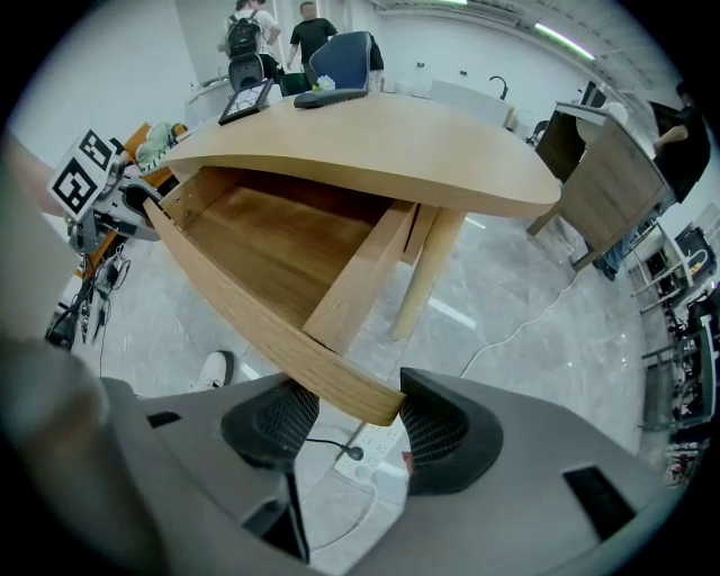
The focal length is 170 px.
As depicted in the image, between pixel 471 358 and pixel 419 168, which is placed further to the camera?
pixel 471 358

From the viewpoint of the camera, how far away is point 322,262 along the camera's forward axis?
0.514 ft

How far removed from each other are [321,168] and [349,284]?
73 millimetres

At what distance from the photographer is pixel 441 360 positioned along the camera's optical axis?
0.436m

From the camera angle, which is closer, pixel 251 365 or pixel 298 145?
pixel 298 145

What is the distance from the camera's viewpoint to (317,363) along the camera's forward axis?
0.078 m

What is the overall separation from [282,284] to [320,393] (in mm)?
106

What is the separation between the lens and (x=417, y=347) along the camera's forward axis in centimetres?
45.7

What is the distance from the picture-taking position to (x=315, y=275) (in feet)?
0.500

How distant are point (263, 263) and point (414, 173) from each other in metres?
0.154

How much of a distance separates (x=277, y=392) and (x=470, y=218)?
36.83 inches

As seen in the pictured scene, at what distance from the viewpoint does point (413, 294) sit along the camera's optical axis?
269 mm

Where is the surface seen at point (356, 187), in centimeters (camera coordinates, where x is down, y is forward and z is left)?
(-5.7, 9.0, 0.2)

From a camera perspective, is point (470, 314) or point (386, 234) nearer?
point (386, 234)

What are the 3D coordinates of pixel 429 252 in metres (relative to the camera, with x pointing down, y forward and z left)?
(-0.037, 0.181, -0.078)

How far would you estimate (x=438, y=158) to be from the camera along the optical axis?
88 millimetres

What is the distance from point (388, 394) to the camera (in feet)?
0.245
